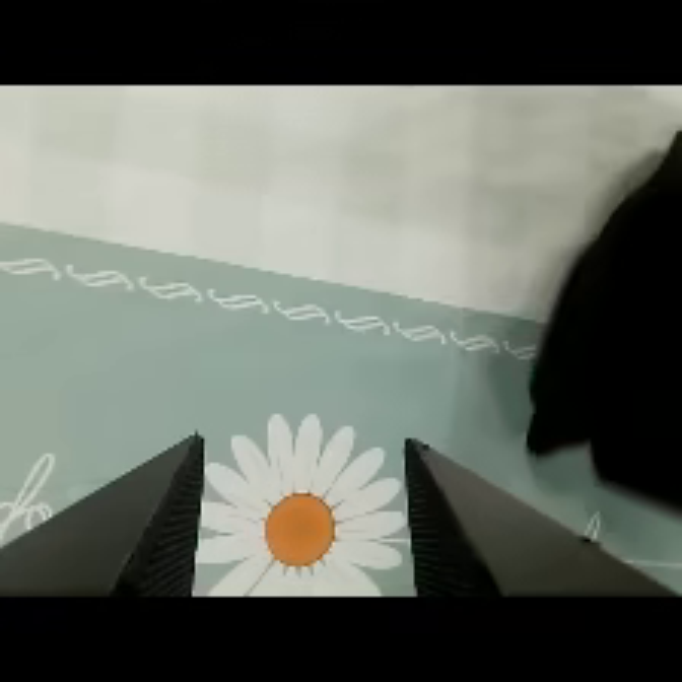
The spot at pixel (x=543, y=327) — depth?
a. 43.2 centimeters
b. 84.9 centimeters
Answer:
a
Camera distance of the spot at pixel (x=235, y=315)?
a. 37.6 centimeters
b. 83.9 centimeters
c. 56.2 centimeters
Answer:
a
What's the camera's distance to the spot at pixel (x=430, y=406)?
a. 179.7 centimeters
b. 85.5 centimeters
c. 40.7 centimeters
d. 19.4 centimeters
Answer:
c
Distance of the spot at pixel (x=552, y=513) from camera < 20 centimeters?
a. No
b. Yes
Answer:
a
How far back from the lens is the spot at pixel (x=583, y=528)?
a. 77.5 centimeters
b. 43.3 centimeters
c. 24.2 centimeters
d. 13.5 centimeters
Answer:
b
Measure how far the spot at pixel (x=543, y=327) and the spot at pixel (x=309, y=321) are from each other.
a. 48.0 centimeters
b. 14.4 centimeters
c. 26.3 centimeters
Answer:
b
